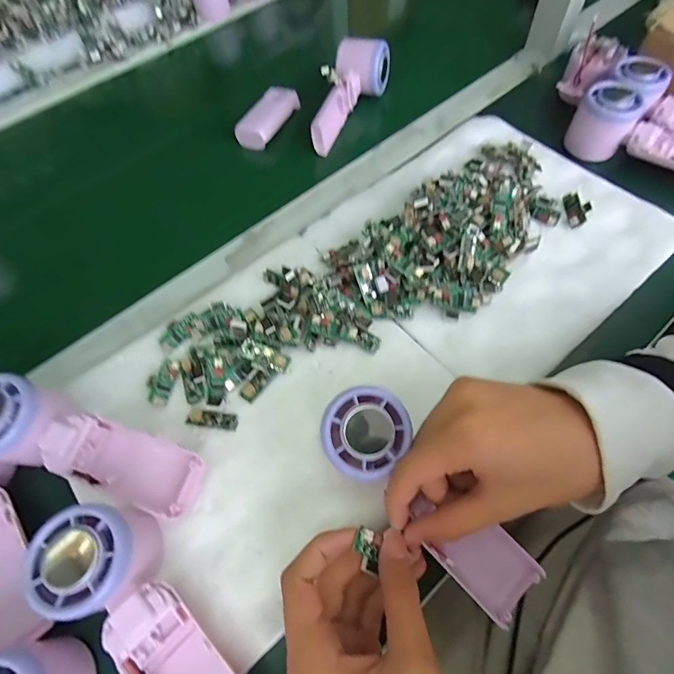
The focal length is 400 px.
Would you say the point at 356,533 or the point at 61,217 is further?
the point at 61,217

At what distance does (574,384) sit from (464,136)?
0.34m

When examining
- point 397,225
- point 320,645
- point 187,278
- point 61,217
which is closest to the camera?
point 320,645

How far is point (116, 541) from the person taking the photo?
0.733 ft

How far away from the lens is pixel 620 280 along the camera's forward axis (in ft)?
1.14

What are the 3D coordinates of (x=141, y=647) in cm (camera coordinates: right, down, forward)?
(-11.2, 17.8, 22.9)

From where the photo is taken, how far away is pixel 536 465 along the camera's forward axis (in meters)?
0.20

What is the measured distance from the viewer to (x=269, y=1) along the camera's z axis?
0.65 meters

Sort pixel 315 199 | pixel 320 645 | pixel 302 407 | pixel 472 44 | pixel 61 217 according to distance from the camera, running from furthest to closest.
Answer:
pixel 472 44 > pixel 61 217 > pixel 315 199 > pixel 302 407 > pixel 320 645

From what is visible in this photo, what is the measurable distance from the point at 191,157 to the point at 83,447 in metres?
0.70

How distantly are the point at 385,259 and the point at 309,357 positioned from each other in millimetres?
104

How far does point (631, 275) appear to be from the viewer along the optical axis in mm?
346

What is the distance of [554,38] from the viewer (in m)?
0.49

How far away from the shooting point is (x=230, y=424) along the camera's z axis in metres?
0.30

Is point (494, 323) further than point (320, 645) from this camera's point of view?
Yes

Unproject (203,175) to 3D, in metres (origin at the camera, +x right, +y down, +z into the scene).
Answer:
(-0.278, -0.336, 0.831)

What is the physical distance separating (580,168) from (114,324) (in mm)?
484

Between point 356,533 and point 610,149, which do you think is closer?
point 356,533

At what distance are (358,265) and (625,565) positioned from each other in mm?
291

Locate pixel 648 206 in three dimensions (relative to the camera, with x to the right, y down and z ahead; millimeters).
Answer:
(297, -125, 381)

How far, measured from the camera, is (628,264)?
1.156ft

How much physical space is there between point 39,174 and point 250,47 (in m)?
0.41

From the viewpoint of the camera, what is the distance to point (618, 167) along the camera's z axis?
0.43 metres
